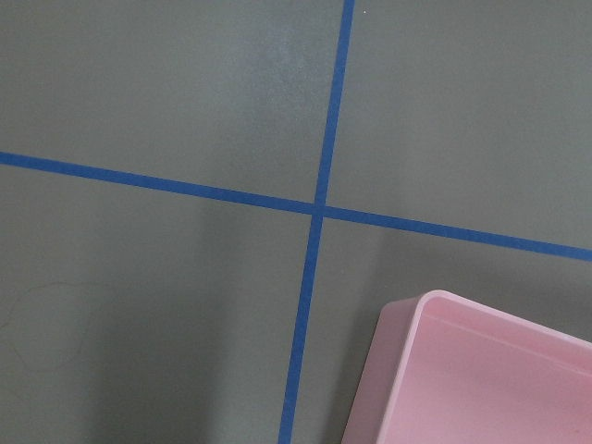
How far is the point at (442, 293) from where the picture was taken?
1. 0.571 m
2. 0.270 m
2.
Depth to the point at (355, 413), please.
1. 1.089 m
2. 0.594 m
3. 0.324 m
3.
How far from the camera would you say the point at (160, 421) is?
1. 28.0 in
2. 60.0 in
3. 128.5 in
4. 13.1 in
4.
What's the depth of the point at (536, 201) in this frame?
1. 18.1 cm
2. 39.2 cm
2.
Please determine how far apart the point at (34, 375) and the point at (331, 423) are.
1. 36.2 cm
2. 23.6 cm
2.
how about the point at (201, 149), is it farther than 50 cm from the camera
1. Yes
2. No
2.
